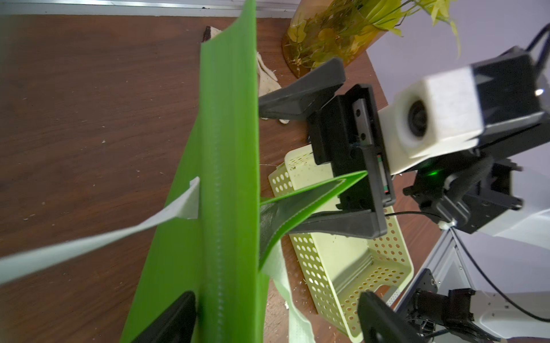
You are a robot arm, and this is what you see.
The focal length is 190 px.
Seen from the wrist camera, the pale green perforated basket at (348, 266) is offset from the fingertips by 15.9 cm right.
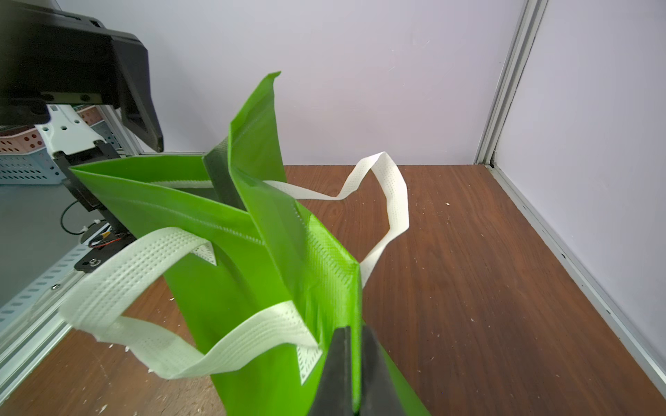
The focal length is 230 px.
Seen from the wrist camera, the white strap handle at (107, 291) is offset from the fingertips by 10.6 cm left.
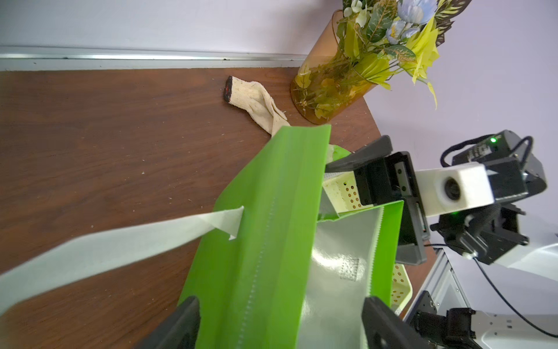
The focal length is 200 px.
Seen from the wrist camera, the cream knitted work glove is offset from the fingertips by 7.0 cm left.
